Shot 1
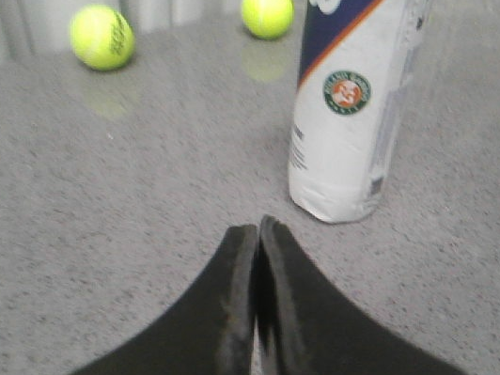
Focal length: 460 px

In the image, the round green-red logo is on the right.
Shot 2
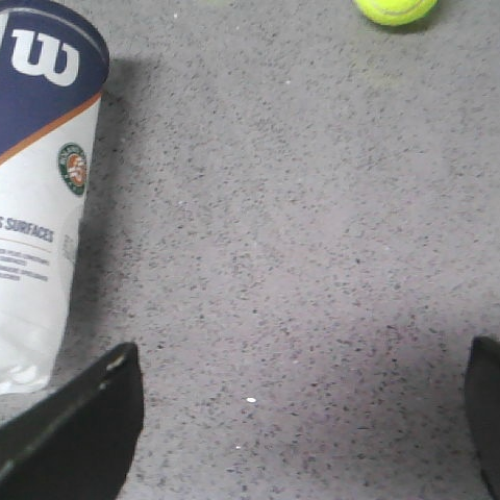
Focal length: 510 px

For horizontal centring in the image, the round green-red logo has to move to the right.
